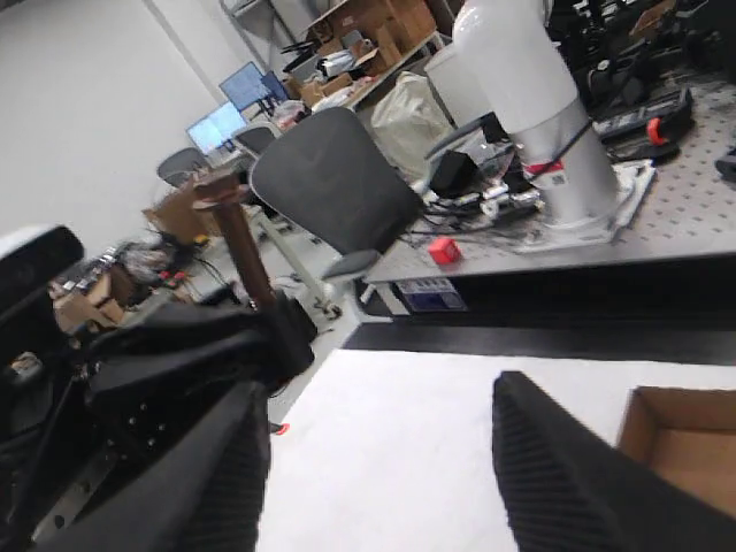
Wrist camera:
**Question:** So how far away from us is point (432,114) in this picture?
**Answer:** 3.68 m

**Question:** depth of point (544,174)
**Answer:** 0.72 m

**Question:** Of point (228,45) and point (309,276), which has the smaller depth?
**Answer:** point (309,276)

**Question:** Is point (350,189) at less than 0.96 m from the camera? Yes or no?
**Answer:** no

